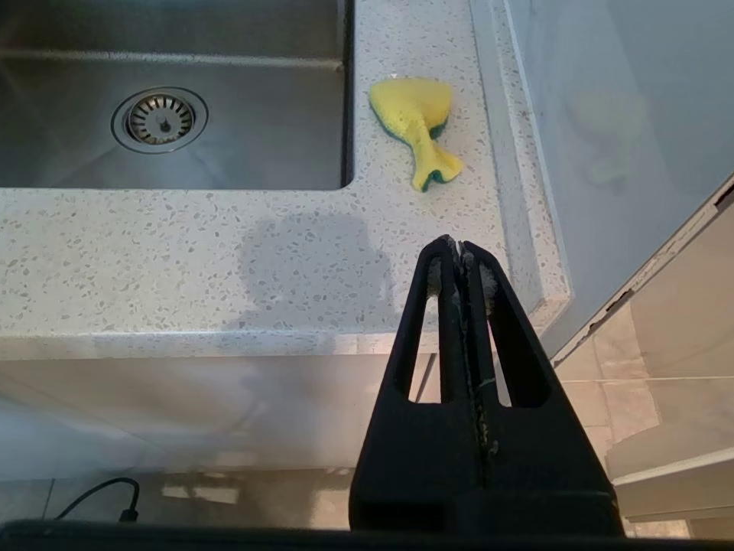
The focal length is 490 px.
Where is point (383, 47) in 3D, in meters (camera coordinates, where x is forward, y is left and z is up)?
(0.408, -0.015, 0.189)

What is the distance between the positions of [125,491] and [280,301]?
89.5 cm

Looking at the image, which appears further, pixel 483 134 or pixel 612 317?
pixel 483 134

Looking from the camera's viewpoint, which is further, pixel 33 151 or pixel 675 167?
pixel 33 151

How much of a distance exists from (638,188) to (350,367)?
22.3cm

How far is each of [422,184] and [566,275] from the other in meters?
0.11

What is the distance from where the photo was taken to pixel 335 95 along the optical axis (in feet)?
2.20

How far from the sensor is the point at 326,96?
66.9 cm

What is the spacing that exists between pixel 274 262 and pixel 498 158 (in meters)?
0.17

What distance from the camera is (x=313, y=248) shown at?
12.36 inches

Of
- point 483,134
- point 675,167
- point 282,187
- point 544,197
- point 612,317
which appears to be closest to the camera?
point 675,167

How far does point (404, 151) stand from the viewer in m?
0.35

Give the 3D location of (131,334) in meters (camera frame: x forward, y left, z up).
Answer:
(0.291, 0.132, -0.034)

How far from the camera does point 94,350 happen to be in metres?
0.30

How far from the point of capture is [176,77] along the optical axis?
2.220ft

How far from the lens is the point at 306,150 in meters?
0.62

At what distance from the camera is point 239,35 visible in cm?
66.7

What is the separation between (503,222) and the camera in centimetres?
32.4

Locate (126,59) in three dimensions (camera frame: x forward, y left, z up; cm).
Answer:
(68.7, 31.9, 28.9)

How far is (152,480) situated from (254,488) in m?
0.20

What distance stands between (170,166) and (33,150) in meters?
0.16

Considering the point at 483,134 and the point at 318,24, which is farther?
the point at 318,24

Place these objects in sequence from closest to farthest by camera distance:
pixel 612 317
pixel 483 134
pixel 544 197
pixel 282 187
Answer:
pixel 612 317, pixel 544 197, pixel 483 134, pixel 282 187
